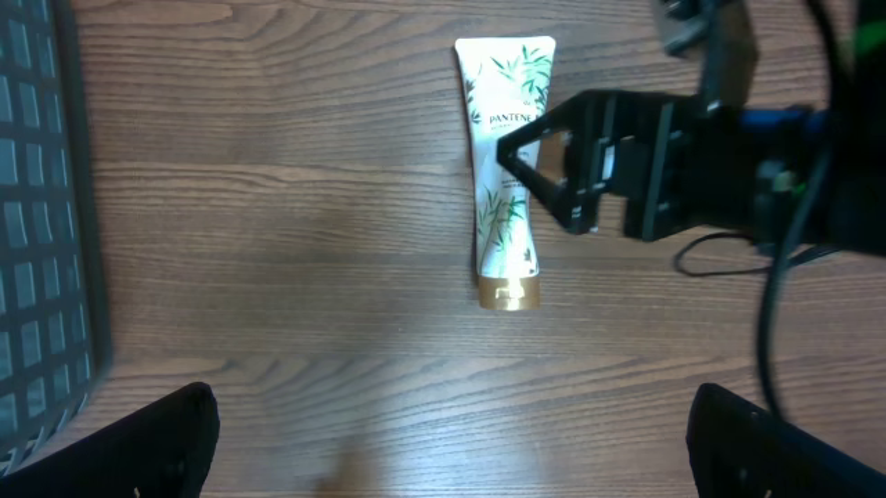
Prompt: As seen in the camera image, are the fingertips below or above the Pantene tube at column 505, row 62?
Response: Below.

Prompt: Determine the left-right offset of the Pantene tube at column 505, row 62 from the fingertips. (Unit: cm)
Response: Right: 4.8 centimetres.

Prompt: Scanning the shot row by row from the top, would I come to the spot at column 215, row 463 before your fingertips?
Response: No.

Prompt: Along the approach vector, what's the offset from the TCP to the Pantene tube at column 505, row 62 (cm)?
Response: 30.1 centimetres.

